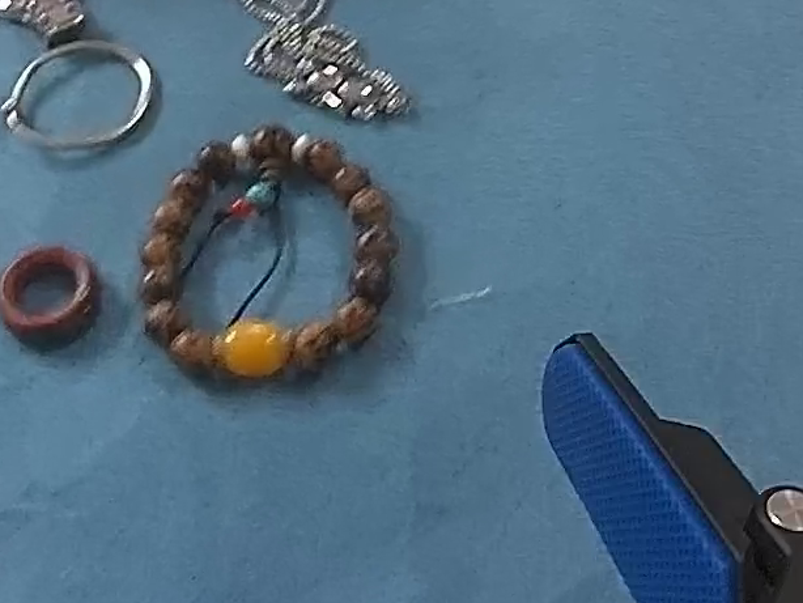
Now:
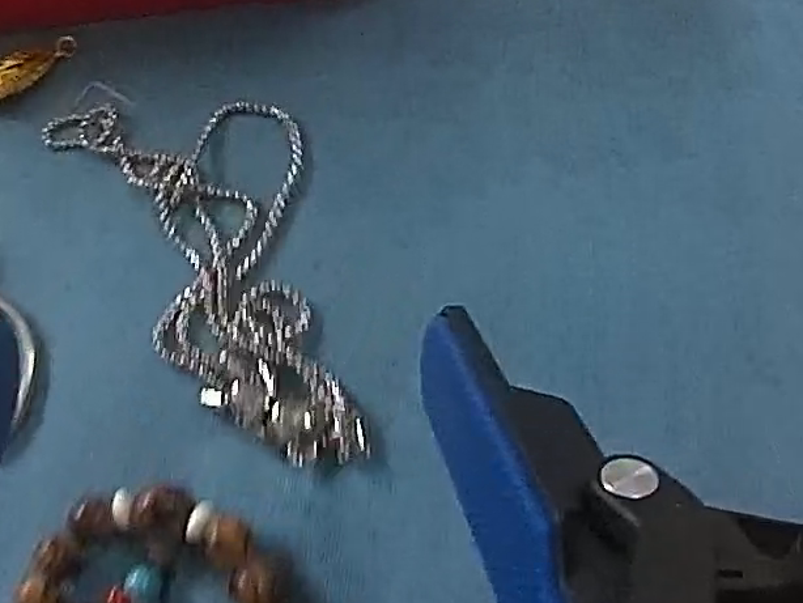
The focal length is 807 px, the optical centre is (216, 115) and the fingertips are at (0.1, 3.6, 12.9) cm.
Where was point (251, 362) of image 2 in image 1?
[322, 64]
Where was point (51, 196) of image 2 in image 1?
out of view
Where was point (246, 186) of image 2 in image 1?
out of view
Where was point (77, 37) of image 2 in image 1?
out of view
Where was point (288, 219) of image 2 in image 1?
out of view
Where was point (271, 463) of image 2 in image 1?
[340, 123]
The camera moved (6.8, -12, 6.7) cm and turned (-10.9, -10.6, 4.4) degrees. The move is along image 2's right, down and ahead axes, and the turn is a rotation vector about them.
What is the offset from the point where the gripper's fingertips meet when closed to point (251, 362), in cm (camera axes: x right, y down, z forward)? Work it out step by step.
Match in image 1: (322, 64)
Lens distortion: small
With the camera's turn undone = (322, 64) rotated by (10.9, 10.6, -4.4) degrees = (475, -115)
Shift in y = -115 − 362 = -477 px
Pixels from centre = -115 − 115 = -230 px
Depth = (focal length × move down − pixels from centre × move ahead) ÷ shift = (807 × (-12) − (-230) × 6.7) ÷ (-477) = (-9684 − (-1541)) ÷ (-477) = -8143 ÷ (-477) = 17.1 cm
Right of the camera ≈ 0.8 cm
Down from the camera ≈ 5.4 cm
From the fingertips = (right, down, depth) − fingertips = (0.8, 5.4, 17.1) − (0.1, 3.6, 12.9) = (0.7, 1.8, 4.2) cm
Would closing now pinch that exact spot? no
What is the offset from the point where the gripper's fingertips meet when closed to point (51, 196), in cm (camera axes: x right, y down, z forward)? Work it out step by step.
Match in image 1: out of view, so can't triangulate
Depth by eye ≈ 21.2 cm
Right of the camera = (x − centre x) × depth ÷ focal length = (51 − 216) × 21.2 ÷ 807 = -4.3 cm
Down from the camera = (y − centre y) × depth ÷ focal length = (196 − 115) × 21.2 ÷ 807 = 2.1 cm
From the fingertips = (right, down, depth) − fingertips = (-4.3, 2.1, 21.2) − (0.1, 3.6, 12.9) = (-4.4, -1.5, 8.3) cm
Would closing now pinch that exact spot? no
